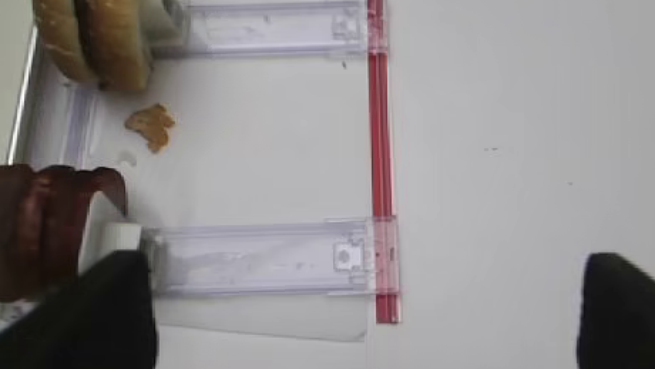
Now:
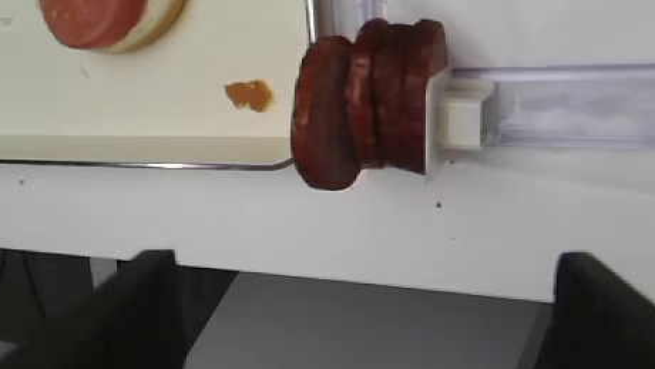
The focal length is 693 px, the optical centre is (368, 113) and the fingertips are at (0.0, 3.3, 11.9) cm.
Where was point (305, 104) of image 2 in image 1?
out of view
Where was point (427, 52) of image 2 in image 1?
[100, 179]
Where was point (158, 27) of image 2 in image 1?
out of view
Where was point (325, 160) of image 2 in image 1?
out of view
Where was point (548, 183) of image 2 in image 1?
[201, 332]
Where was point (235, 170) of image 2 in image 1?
out of view
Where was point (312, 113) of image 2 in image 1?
out of view
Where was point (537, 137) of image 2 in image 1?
[195, 289]
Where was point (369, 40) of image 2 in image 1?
[53, 173]
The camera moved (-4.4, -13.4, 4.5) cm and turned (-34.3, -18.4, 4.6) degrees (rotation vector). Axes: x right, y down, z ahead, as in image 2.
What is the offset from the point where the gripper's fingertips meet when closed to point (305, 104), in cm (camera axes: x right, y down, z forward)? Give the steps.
In image 1: out of view, so can't triangulate
Depth by eye ≈ 24.6 cm
Right of the camera = (x − centre x) × depth / focal length = (305 − 368) × 24.6 / 693 = -2.2 cm
Down from the camera = (y − centre y) × depth / focal length = (104 − 113) × 24.6 / 693 = -0.3 cm
Offset = (right, down, depth) − fingertips = (-2.2, -0.3, 24.6) − (0.0, 3.3, 11.9) = (-2.2, -3.6, 12.7) cm
Between the fingers? no
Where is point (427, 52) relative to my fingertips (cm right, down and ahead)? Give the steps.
In image 1: (100, 179)
Lens distortion: small
Corrected for the turn = (100, 179) rotated by (34.3, 18.4, -4.6) degrees = (312, -246)
Shift in y = -246 − 52 = -298 px
Pixels from centre = -246 − 113 = -359 px
Depth = (focal length × move down − pixels from centre × move ahead) / shift = (693 × (-13.4) − (-359) × 4.5) / (-298) = (-9286.2 − (-1615.5)) / (-298) = -7670.7 / (-298) = 25.7 cm
Right of the camera = (x − centre x) × depth / focal length = (427 − 368) × 25.7 / 693 = 2.2 cm
Down from the camera = (y − centre y) × depth / focal length = (52 − 113) × 25.7 / 693 = -2.3 cm
Offset = (right, down, depth) − fingertips = (2.2, -2.3, 25.7) − (0.0, 3.3, 11.9) = (2.2, -5.6, 13.8) cm
Between the fingers? no
